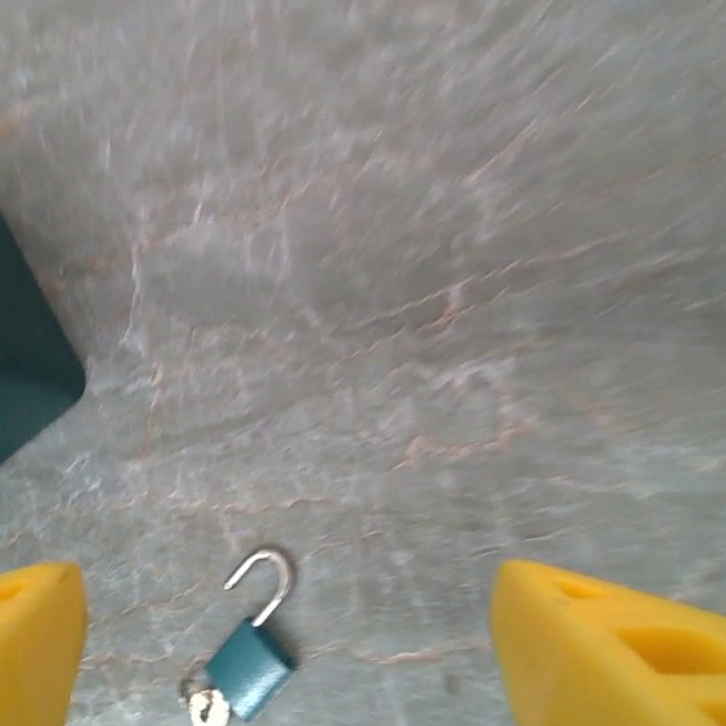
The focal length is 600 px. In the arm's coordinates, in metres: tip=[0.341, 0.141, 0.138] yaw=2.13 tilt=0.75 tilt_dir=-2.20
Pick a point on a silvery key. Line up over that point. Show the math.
Silvery key: pixel (204, 711)
Going straight down, the gripper lands at: (407, 541)
Offset right in the picture ≈ -0.076 m
Offset up in the picture ≈ -0.061 m
Picture right, in the arm's axes = (cos(yaw), sin(yaw)) = (cos(2.13), sin(2.13)) = (-0.531, 0.848)
Picture up, in the arm's axes = (-sin(yaw), cos(yaw)) = (-0.848, -0.531)
Move = offset right · picture right + offset up · picture up = -0.076 · (-0.531, 0.848) + (-0.061) · (-0.848, -0.531) = (0.092, -0.032) m
Goal = tip + move = (0.341, 0.141) + (0.092, -0.032) = (0.433, 0.109) m
Distance to move = √(0.092² + (-0.032)²) = 0.097 m
Lined up already (within 0.02 m)? 0.097 ≥ 0.02, so no
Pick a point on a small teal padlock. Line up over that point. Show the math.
Small teal padlock: pixel (250, 662)
Going straight down, the gripper lands at: (407, 541)
Offset right in the picture ≈ -0.055 m
Offset up in the picture ≈ -0.040 m
Picture right, in the arm's axes = (cos(yaw), sin(yaw)) = (cos(2.13), sin(2.13)) = (-0.531, 0.848)
Picture up, in the arm's axes = (-sin(yaw), cos(yaw)) = (-0.848, -0.531)
Move = offset right · picture right + offset up · picture up = -0.055 · (-0.531, 0.848) + (-0.040) · (-0.848, -0.531) = (0.063, -0.025) m
Goal = tip + move = (0.341, 0.141) + (0.063, -0.025) = (0.404, 0.116) m
Distance to move = √(0.063² + (-0.025)²) = 0.068 m
Lined up already (within 0.02 m)? 0.068 ≥ 0.02, so no
